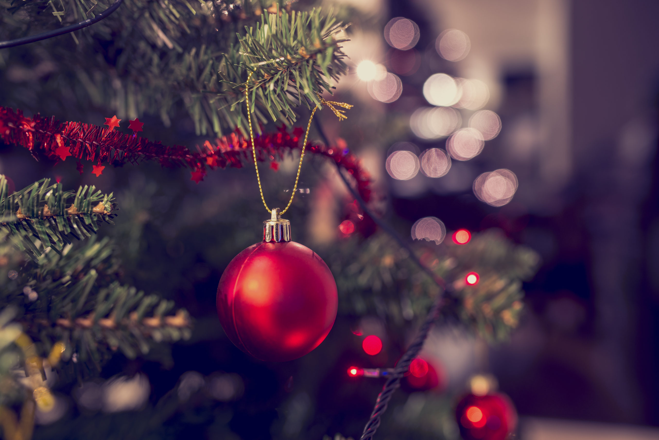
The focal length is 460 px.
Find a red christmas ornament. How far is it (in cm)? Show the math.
Pixel: (277, 296)
Edges: (277, 209), (277, 361)
Apparent span = 361 − 209 = 152 px
True span ≈ 7.5 cm
Depth = focal length × true span ÷ apparent span = 460 × 7.5 ÷ 152 = 22.7 cm
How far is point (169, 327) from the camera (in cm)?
27.3
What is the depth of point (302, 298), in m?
0.225
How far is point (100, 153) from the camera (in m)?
0.214
